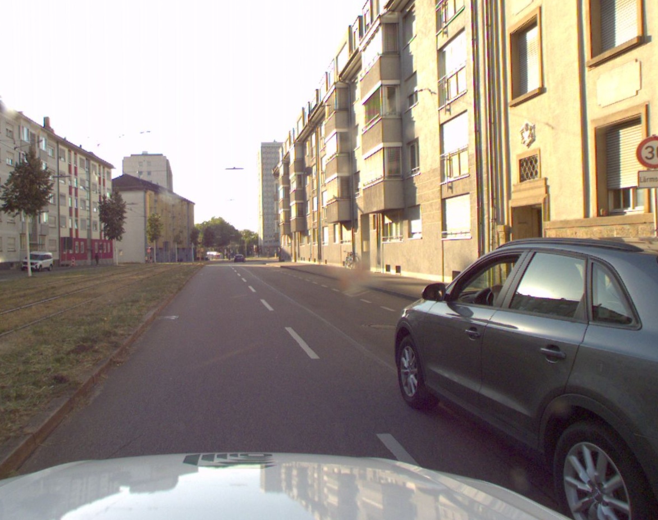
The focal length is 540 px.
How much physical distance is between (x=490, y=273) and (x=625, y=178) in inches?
395

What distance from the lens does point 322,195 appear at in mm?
44258

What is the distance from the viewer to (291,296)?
17.1 metres

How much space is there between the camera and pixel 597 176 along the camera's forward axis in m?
13.3

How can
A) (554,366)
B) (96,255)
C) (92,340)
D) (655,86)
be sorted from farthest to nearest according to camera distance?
(96,255)
(655,86)
(92,340)
(554,366)

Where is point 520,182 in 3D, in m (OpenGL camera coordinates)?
(5.04, 2.12, -16.33)

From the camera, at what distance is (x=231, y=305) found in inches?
576

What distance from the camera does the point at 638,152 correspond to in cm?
1107

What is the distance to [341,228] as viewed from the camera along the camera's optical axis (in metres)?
37.9

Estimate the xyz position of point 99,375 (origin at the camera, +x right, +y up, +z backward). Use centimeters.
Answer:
(-277, -138, -615)

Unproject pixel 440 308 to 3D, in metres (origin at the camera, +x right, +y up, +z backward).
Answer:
(0.85, -0.39, -4.71)

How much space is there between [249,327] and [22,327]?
14.7 feet

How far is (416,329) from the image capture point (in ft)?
17.2

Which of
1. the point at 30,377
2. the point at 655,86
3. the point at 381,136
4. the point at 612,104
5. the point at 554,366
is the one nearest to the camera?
the point at 554,366

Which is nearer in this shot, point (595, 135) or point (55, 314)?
point (55, 314)

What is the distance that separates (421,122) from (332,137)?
43.9ft

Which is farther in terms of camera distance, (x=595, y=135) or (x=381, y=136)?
(x=381, y=136)

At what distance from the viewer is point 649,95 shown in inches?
463

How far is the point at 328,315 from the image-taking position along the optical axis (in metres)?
12.2

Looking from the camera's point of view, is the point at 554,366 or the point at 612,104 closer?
the point at 554,366

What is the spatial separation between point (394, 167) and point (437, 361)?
21.1 meters

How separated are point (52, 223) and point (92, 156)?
55.1 feet

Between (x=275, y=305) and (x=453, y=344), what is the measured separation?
1066cm
